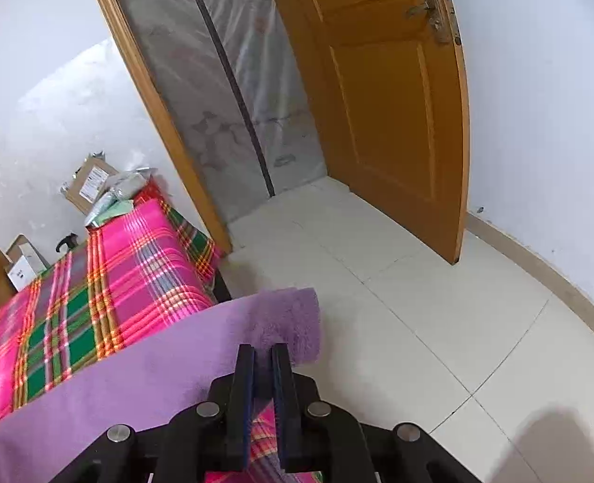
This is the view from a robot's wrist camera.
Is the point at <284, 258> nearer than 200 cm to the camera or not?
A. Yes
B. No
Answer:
A. Yes
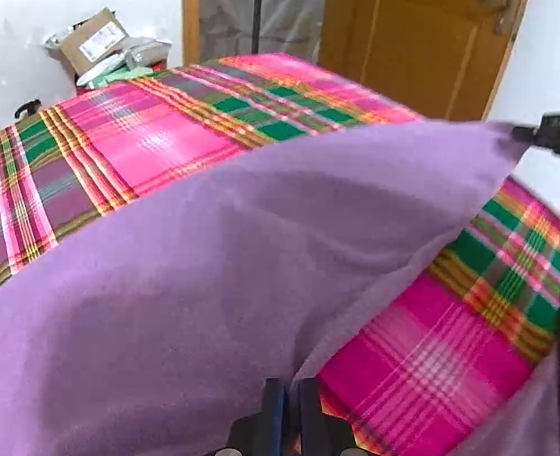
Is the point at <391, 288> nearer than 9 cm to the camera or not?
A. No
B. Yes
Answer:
A. No
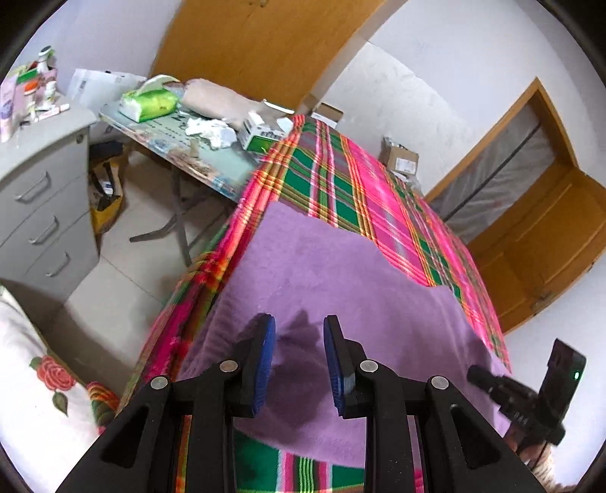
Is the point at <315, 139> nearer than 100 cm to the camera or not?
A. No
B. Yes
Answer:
B. Yes
